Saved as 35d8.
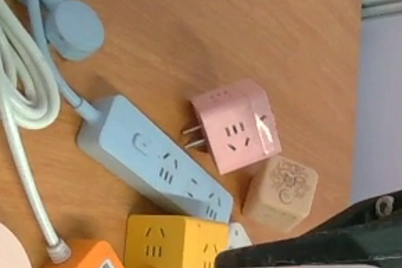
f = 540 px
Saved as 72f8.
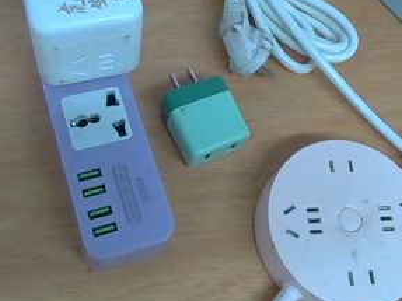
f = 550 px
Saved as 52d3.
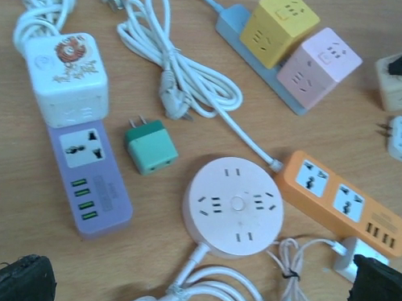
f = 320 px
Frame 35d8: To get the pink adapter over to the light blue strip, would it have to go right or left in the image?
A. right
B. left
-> B.
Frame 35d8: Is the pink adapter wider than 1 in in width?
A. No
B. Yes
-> B.
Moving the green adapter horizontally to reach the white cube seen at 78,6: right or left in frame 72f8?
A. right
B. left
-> B.
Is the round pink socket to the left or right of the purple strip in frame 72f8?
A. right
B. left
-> A.
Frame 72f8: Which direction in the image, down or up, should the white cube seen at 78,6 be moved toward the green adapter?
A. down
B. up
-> A.
